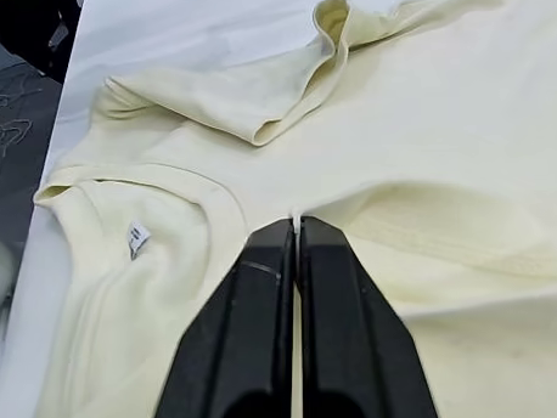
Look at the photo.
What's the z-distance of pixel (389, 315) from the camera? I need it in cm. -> 6.4 cm.
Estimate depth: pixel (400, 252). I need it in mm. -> 120 mm.
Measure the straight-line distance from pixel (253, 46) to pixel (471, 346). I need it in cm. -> 28.5 cm.
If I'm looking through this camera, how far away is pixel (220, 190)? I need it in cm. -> 18.2 cm.
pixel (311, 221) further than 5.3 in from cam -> No.
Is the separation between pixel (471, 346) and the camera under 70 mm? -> No.
